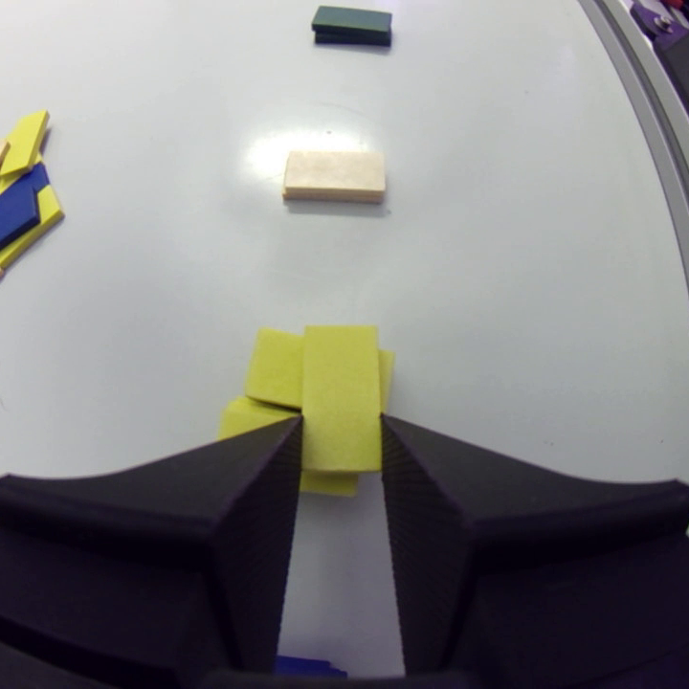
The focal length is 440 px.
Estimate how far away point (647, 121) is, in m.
0.185
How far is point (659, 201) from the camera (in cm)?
17.6
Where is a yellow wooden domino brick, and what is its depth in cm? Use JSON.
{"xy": [339, 345], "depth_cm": 14.2}
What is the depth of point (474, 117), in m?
0.188
